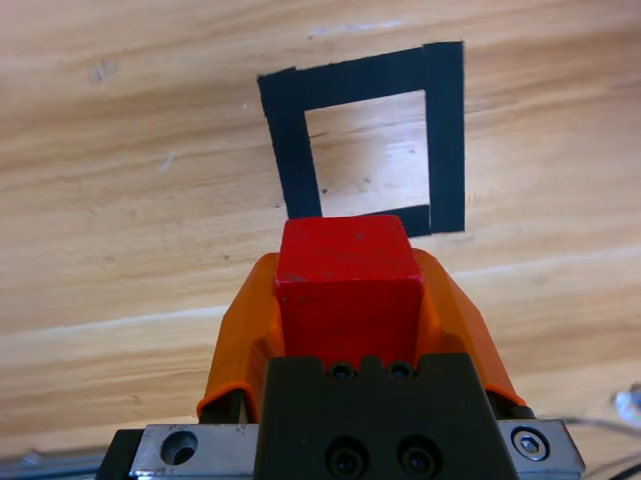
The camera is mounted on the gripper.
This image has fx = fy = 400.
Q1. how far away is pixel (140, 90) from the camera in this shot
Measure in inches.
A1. 7.9 in

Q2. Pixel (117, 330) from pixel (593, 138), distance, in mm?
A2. 310 mm

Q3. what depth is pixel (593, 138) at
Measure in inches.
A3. 8.3 in

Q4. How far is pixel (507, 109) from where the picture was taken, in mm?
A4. 204 mm

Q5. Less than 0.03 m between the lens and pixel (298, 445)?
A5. no

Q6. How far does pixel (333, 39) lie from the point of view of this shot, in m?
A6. 0.190 m

